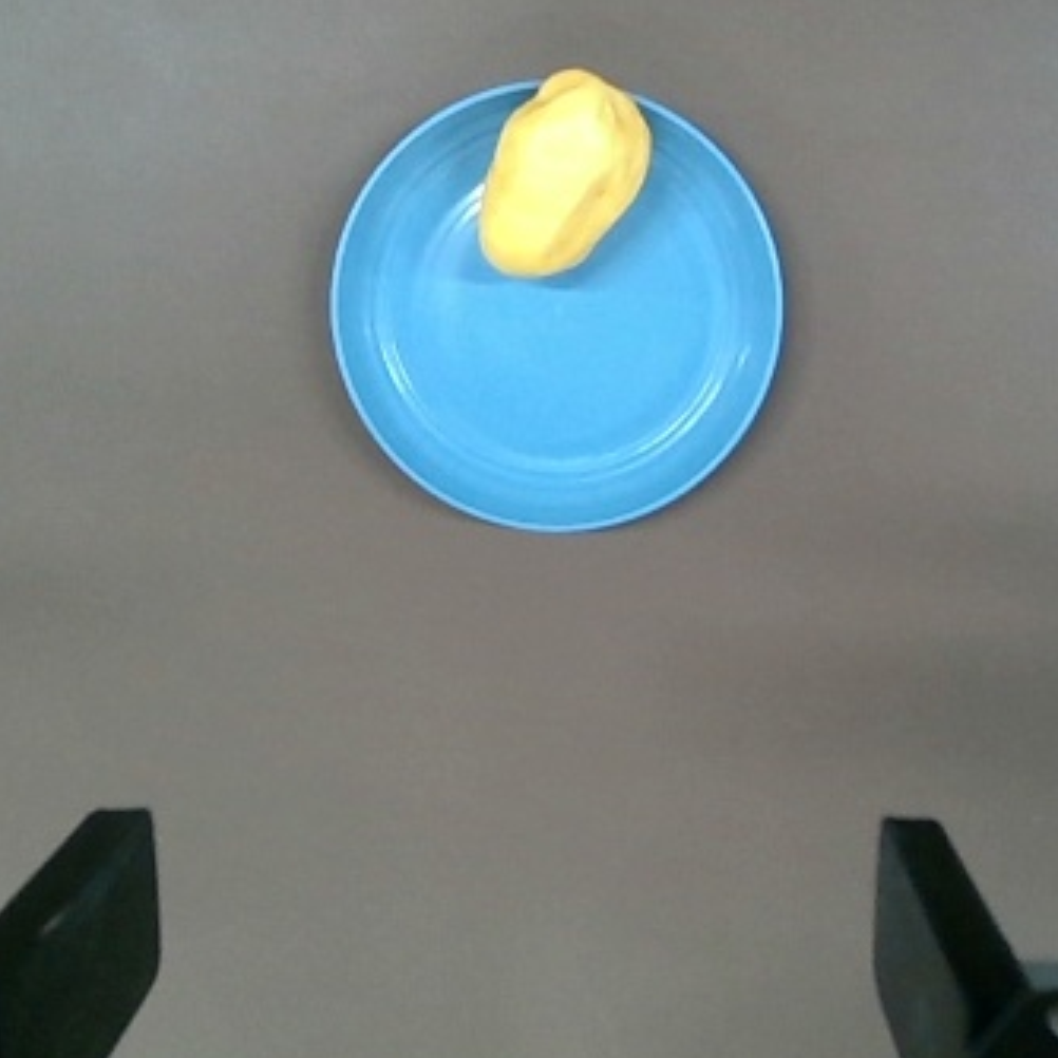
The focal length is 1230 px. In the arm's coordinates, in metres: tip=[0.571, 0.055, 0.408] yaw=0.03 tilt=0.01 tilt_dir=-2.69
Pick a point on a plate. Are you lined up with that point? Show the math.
Plate: at (559, 378)
Going straight down, the gripper lands at: (584, 423)
Offset right in the picture: about -0.011 m
Offset up in the picture: about 0.021 m
Picture right, in the arm's axes = (cos(yaw), sin(yaw)) = (cos(0.03), sin(0.03)) = (1.000, 0.030)
Picture up, in the arm's axes = (-sin(yaw), cos(yaw)) = (-0.030, 1.000)
Move = offset right * picture right + offset up * picture up = -0.011 * (1.000, 0.030) + 0.021 * (-0.030, 1.000) = (-0.012, 0.021) m
New position = tip + move = (0.571, 0.055) + (-0.012, 0.021) = (0.559, 0.076) m
Distance to move = sqrt((-0.012)^2 + 0.021^2) = 0.024 m
Lined up (within 0.02 m)? 0.024 >= 0.02, so no
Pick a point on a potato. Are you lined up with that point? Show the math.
Potato: at (559, 175)
Going straight down, the gripper lands at: (584, 423)
Offset right in the picture: about -0.008 m
Offset up in the picture: about 0.109 m
Picture right, in the arm's axes = (cos(yaw), sin(yaw)) = (cos(0.03), sin(0.03)) = (1.000, 0.030)
Picture up, in the arm's axes = (-sin(yaw), cos(yaw)) = (-0.030, 1.000)
Move = offset right * picture right + offset up * picture up = -0.008 * (1.000, 0.030) + 0.109 * (-0.030, 1.000) = (-0.011, 0.109) m
New position = tip + move = (0.571, 0.055) + (-0.011, 0.109) = (0.560, 0.164) m
Distance to move = sqrt((-0.011)^2 + 0.109^2) = 0.110 m
Lined up (within 0.02 m)? 0.110 >= 0.02, so no
